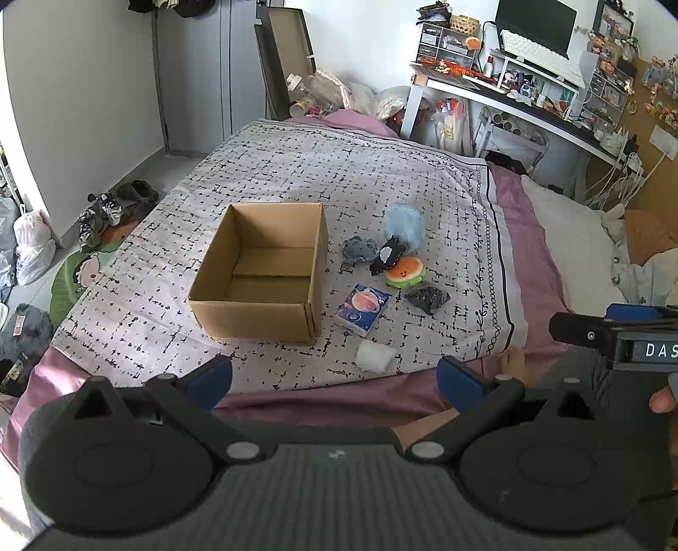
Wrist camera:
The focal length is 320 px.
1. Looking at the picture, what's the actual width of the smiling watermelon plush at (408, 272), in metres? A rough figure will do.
Roughly 0.06 metres
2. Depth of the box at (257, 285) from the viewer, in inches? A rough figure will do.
Roughly 19 inches
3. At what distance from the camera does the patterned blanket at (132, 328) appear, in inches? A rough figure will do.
Roughly 16 inches
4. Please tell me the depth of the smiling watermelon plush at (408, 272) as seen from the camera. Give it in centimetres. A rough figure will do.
Roughly 46 centimetres
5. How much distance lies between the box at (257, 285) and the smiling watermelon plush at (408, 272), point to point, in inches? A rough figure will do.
Roughly 9 inches
